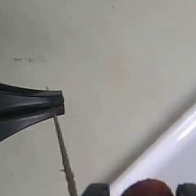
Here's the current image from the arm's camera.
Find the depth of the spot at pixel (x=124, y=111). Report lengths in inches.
15.4 inches
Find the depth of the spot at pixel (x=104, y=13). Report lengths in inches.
17.8 inches
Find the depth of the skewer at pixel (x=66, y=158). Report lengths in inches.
16.5 inches
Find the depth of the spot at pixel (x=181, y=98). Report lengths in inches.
14.0 inches
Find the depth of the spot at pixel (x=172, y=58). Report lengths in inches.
14.7 inches
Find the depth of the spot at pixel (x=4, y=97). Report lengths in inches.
11.4 inches
